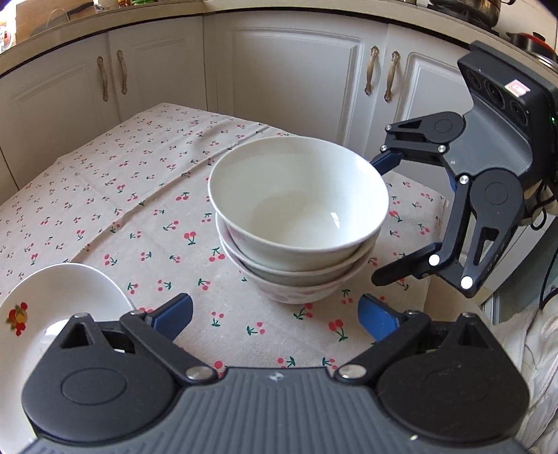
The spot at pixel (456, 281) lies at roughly 12 centimeters from the camera.
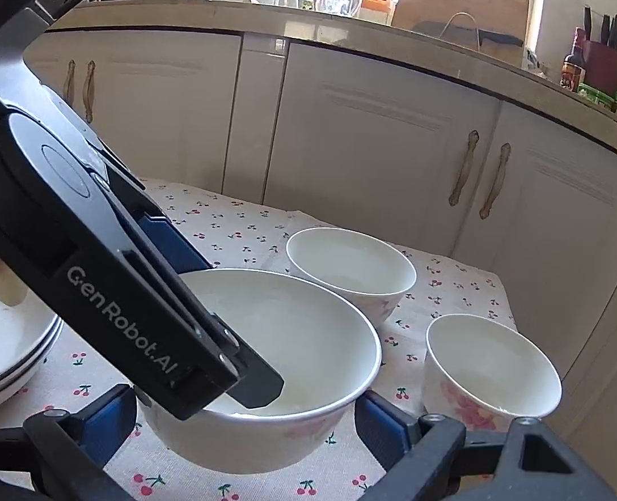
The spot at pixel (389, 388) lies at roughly 29 centimeters from the camera.
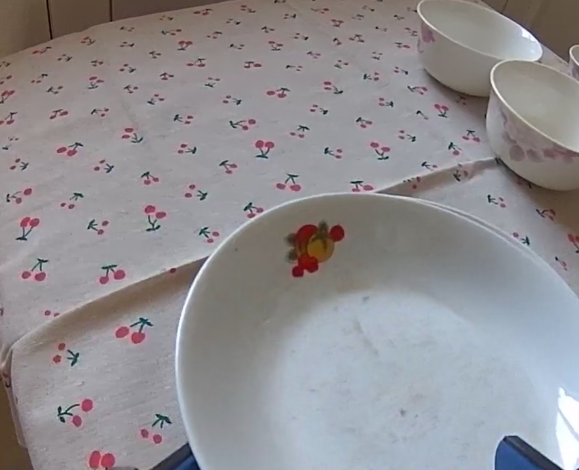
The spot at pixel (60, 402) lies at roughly 20 centimeters from the camera.
